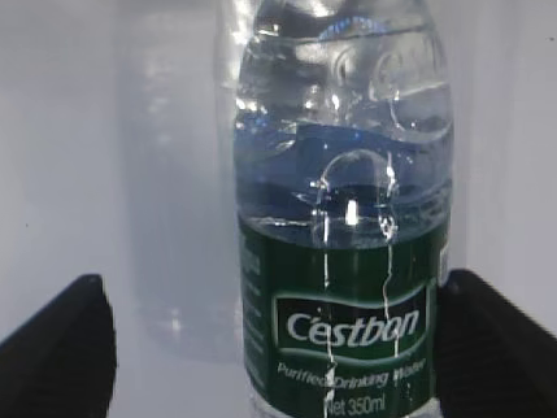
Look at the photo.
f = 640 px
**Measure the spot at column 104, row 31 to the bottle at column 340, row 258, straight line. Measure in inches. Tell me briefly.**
Just about 4.0 inches.

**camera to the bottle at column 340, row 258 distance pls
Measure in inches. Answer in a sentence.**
The depth is 6.3 inches.

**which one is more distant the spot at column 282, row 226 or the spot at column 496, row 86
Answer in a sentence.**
The spot at column 496, row 86 lies farther out.

